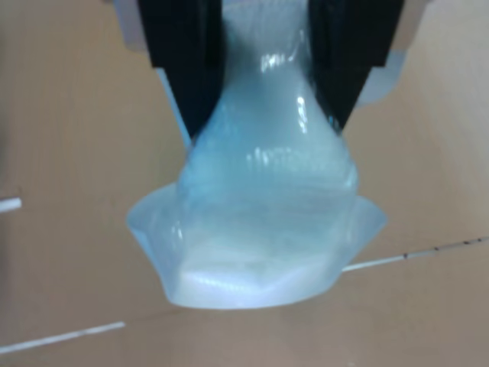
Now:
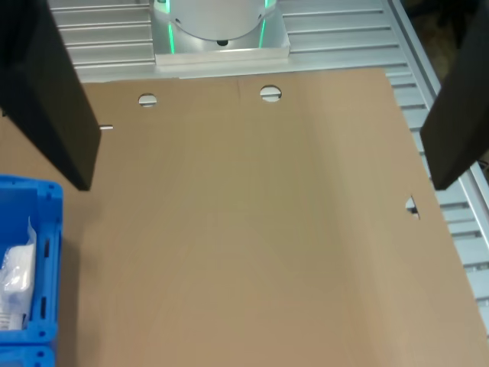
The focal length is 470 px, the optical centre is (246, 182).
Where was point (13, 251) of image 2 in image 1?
out of view
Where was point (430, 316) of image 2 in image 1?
out of view
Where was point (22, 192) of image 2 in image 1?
out of view
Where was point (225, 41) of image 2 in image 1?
out of view
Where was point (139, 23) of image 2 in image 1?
out of view
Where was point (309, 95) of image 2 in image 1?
out of view
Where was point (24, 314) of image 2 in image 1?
out of view
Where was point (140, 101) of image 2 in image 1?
out of view
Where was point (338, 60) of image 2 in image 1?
out of view
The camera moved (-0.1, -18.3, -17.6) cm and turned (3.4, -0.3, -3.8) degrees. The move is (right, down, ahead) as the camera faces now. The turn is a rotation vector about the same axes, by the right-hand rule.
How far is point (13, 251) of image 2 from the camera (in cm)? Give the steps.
In image 1: out of view, so can't triangulate
Depth ≈ 45.5 cm
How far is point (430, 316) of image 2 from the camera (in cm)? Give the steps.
In image 1: out of view, so can't triangulate
Depth ≈ 52.2 cm
